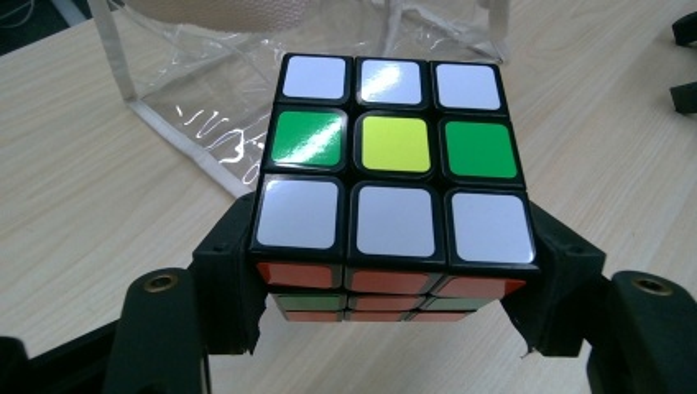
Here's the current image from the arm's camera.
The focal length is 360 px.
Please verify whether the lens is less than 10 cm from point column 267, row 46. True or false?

false

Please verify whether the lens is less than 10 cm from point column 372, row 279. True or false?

true

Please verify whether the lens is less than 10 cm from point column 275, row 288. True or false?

true

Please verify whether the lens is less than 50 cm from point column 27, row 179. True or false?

true

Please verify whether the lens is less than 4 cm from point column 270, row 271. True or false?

false

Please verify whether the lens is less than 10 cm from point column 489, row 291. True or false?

true

